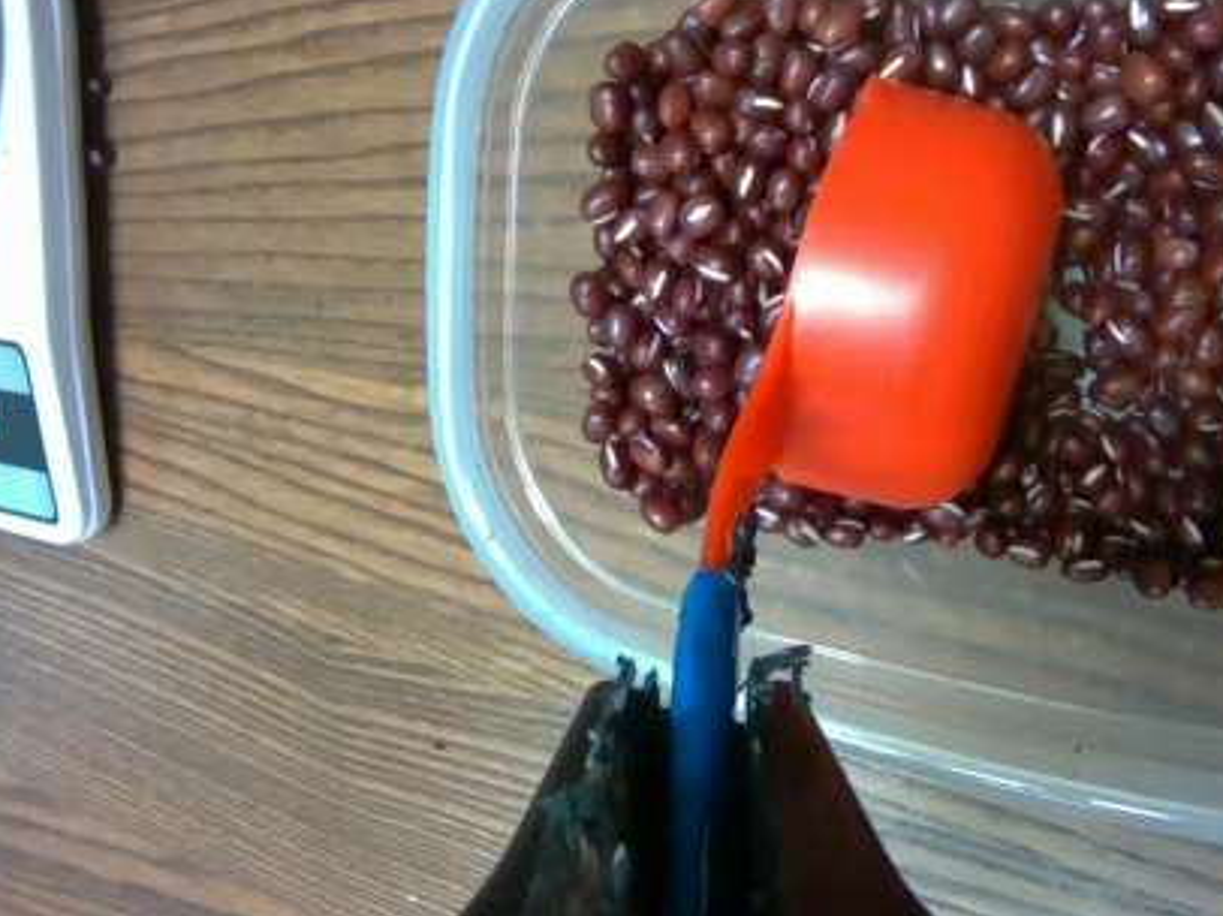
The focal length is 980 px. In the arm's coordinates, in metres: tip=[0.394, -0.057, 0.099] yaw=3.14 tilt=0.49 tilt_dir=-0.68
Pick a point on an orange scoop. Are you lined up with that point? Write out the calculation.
Orange scoop: at (878, 399)
Where the gripper would land: (905, 526)
Gap right in the picture: about 0.003 m
Gap up in the picture: about 0.027 m
Picture right, in the arm's axes = (cos(yaw), sin(yaw)) = (cos(3.14), sin(3.14)) = (-1.000, 0.002)
Picture up, in the arm's axes = (-sin(yaw), cos(yaw)) = (-0.002, -1.000)
Move = gap right * picture right + gap up * picture up = 0.003 * (-1.000, 0.002) + 0.027 * (-0.002, -1.000) = (-0.003, -0.027) m
New position = tip + move = (0.394, -0.057) + (-0.003, -0.027) = (0.391, -0.084) m
Distance to move = sqrt((-0.003)^2 + (-0.027)^2) = 0.027 m
Lined up (within 0.02 m)? 0.027 >= 0.02, so no
